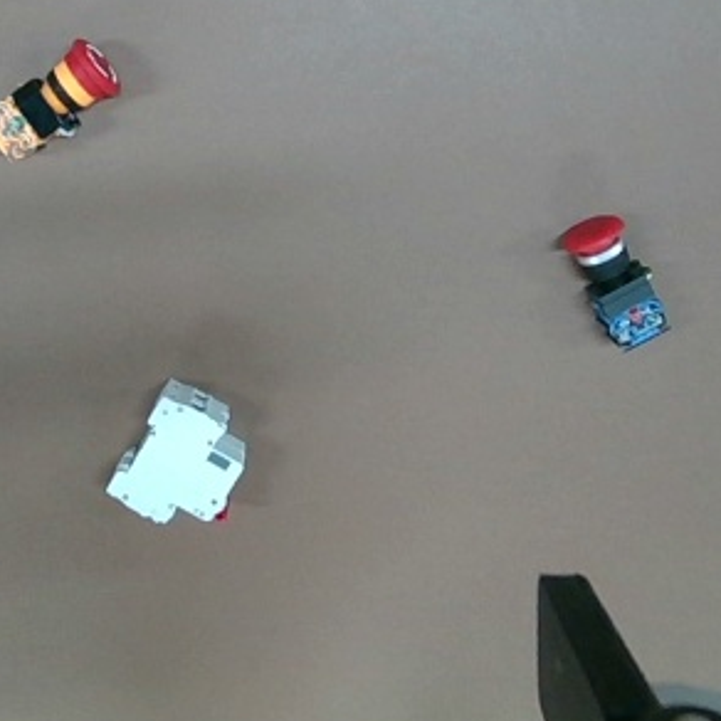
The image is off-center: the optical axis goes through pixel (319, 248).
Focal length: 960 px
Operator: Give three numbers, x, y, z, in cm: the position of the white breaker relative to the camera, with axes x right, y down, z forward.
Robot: (-8.3, 13.3, 58.6)
